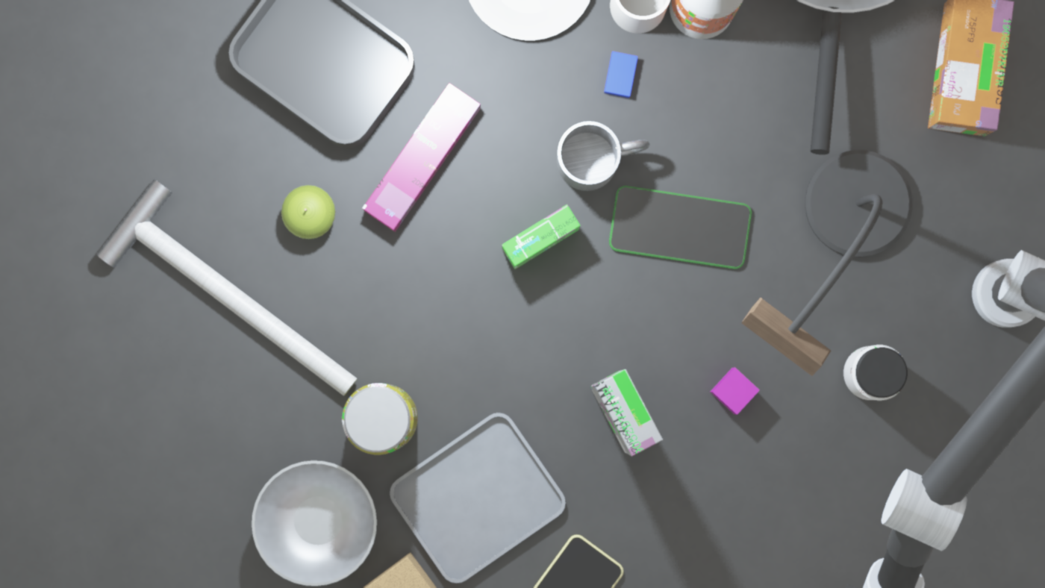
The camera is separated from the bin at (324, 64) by 2.8 metres.
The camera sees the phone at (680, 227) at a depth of 2.8 metres.
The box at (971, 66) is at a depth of 2.7 metres.
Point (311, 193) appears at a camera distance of 2.7 metres.
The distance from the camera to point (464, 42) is 2.8 metres.
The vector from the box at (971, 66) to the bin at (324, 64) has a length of 0.7 metres.
